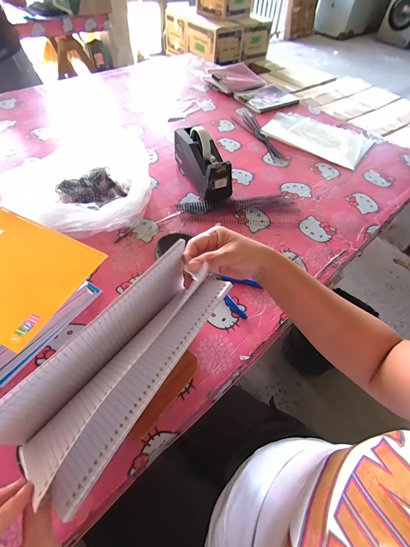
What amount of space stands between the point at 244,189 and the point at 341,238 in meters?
0.265

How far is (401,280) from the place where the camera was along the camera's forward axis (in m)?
1.598

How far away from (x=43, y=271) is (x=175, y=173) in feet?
1.392

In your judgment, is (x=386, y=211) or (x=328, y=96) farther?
(x=328, y=96)

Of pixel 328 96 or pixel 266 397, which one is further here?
pixel 328 96

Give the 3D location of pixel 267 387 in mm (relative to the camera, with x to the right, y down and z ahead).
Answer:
(284, 518, 1211)

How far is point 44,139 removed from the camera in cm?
78.4

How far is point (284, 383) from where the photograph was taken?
1236 mm

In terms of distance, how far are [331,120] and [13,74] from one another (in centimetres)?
156.7

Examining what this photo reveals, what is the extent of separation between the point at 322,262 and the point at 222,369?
1.052 ft

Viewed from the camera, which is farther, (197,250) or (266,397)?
(266,397)

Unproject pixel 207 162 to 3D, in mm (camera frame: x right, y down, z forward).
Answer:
(7, -260, 626)

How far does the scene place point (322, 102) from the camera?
2296mm

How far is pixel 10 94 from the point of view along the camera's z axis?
93.6 cm

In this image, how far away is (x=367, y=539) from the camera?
0.614ft

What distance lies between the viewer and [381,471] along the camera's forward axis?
20.5 cm

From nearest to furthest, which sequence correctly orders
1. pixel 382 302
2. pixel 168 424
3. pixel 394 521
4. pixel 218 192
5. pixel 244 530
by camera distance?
pixel 394 521, pixel 244 530, pixel 168 424, pixel 218 192, pixel 382 302

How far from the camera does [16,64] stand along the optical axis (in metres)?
1.357

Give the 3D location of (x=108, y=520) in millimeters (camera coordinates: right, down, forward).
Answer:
(-144, 371, 399)

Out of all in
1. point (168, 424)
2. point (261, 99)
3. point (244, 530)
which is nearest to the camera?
point (244, 530)

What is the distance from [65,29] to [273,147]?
168.8cm

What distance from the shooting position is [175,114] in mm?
965

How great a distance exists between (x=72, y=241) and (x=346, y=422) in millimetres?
1290
